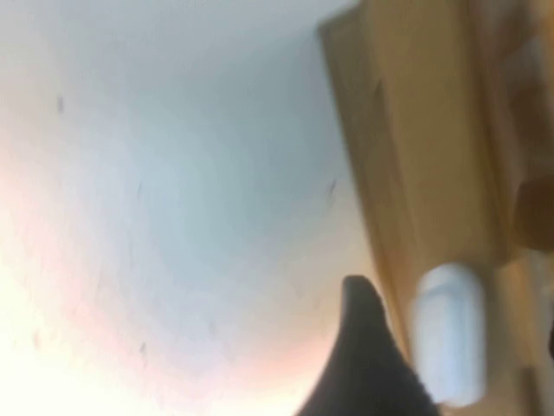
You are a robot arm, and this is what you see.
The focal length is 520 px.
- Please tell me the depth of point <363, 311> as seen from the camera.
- It's roughly 9 centimeters from the lens.
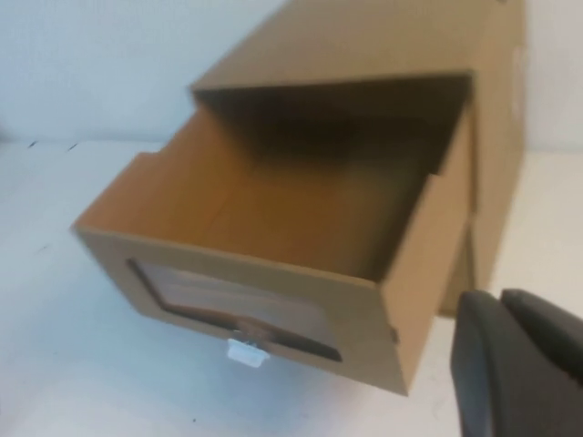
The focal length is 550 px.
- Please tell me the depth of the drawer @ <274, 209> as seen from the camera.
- It's roughly 59 centimeters from the lens.
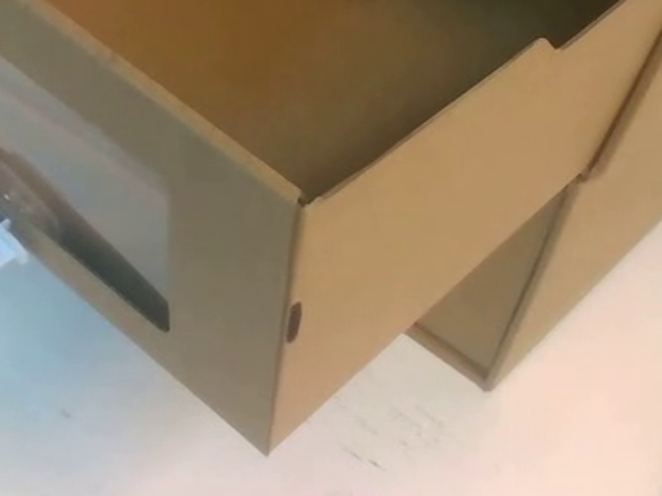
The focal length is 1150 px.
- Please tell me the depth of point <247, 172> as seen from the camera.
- It's roughly 30 centimeters from the lens.
